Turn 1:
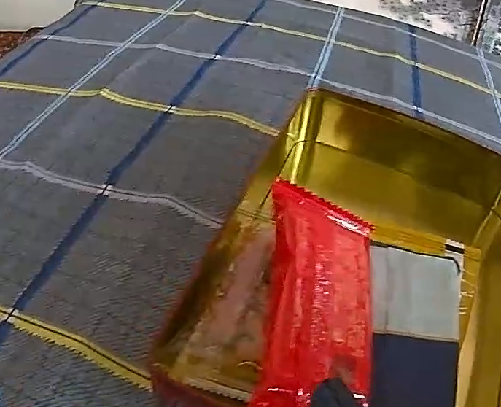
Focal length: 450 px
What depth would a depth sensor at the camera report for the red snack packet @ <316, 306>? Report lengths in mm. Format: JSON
{"result_mm": 179}
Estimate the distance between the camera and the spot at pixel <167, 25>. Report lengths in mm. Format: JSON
{"result_mm": 499}
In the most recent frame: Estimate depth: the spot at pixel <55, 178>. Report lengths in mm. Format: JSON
{"result_mm": 296}
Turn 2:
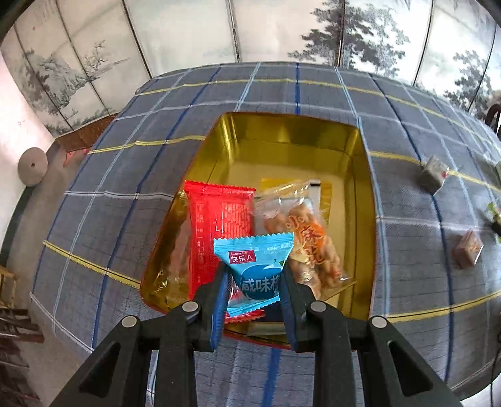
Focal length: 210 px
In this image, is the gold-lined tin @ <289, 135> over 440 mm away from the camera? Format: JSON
{"result": false}
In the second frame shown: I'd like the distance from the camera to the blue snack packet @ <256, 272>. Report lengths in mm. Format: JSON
{"result_mm": 103}
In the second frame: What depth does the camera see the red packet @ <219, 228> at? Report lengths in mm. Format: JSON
{"result_mm": 153}
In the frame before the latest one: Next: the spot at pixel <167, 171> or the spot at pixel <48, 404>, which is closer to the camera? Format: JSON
{"result": "spot at pixel <48, 404>"}
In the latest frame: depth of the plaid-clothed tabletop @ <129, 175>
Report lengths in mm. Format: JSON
{"result_mm": 279}
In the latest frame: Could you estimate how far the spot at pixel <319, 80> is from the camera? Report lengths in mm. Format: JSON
{"result_mm": 388}
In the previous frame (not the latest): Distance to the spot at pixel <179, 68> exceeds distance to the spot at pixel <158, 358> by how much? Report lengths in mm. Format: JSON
{"result_mm": 255}
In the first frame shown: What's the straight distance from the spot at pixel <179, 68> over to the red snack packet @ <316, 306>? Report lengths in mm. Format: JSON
{"result_mm": 312}
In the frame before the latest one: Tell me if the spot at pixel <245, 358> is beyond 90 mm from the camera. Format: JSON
{"result": true}
